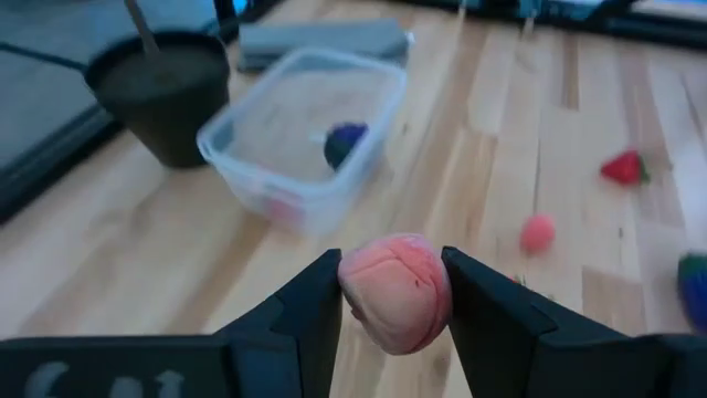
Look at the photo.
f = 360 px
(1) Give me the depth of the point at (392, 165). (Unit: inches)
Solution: 14.6 inches
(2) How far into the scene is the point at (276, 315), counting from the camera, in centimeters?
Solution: 6.5 centimeters
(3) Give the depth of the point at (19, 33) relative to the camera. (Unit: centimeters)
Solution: 229.7 centimeters
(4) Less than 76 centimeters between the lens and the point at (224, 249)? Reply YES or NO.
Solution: YES
